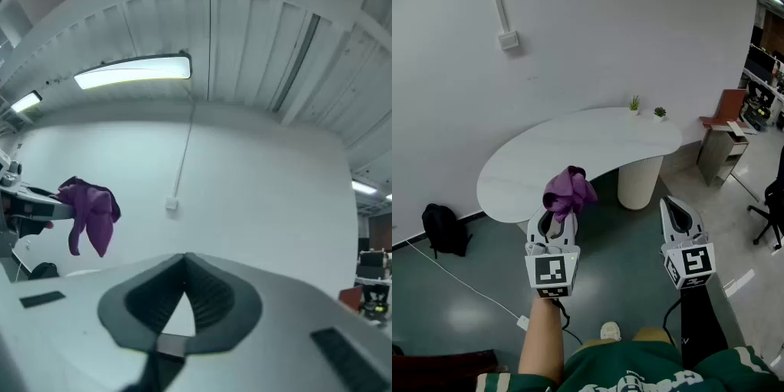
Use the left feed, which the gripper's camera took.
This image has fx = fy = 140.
Query: Which lies at a shorter distance from the camera: the spot at pixel 187,67 or the cloth @ 90,211?
Result: The cloth @ 90,211
Query: Which lies at a shorter distance from the camera: the spot at pixel 218,275 or the spot at pixel 132,68?
Result: The spot at pixel 218,275
Query: Which lies at a shorter distance from the camera: the spot at pixel 300,229 or the spot at pixel 207,132?
Result: The spot at pixel 300,229
Query: From the camera, how far is the spot at pixel 141,197?
Result: 109.1 cm
Query: Estimate the camera's range to the spot at pixel 297,175.
Result: 110.0 cm
Query: Work out how far the cloth @ 90,211 is from the spot at pixel 141,197.
Result: 95.6 cm
Query: Please determine how far apart the spot at pixel 207,132 and the spot at pixel 297,175 are.
Result: 94.5 cm
